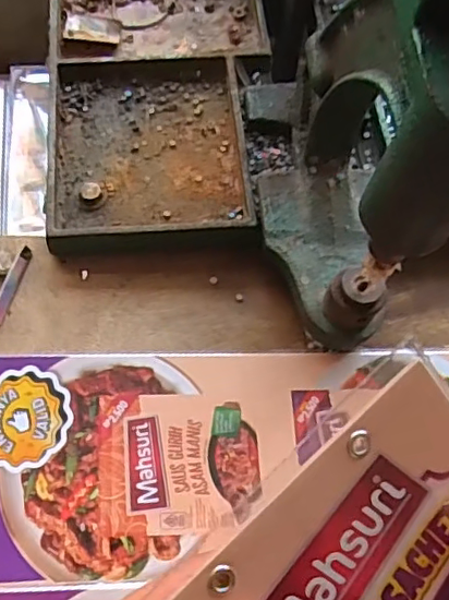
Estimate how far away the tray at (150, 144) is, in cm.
41.6
